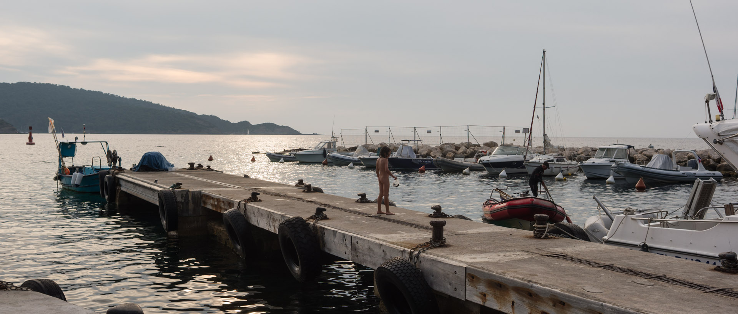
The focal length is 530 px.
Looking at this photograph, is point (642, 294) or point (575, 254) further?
point (575, 254)

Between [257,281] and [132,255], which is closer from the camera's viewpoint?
[257,281]

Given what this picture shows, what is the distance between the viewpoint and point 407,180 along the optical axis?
41844 millimetres

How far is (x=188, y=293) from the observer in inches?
406

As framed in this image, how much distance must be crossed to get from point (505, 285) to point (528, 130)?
168 feet

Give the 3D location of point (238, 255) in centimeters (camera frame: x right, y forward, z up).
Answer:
(-336, 1350, -253)

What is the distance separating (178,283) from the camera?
11.0m

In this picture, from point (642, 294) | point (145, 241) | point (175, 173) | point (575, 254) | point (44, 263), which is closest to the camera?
point (642, 294)

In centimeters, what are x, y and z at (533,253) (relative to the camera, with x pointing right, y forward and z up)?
(239, 761, -139)

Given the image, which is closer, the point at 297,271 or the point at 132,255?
the point at 297,271

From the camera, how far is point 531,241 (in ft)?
27.9

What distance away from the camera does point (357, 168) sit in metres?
54.5

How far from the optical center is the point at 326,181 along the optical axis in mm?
39906

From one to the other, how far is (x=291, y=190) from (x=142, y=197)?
6.24 m

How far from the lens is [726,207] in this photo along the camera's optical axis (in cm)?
1097

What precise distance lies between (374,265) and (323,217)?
8.25ft

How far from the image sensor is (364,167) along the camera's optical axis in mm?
56125

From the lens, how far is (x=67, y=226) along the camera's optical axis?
59.7 feet

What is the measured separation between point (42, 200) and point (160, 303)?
19933mm

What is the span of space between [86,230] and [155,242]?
146 inches

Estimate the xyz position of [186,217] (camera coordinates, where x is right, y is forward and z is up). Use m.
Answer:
(-5.46, 15.72, -1.82)

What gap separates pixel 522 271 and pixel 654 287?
1.40m

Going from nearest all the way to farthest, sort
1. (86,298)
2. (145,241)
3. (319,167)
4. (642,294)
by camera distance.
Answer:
(642,294), (86,298), (145,241), (319,167)
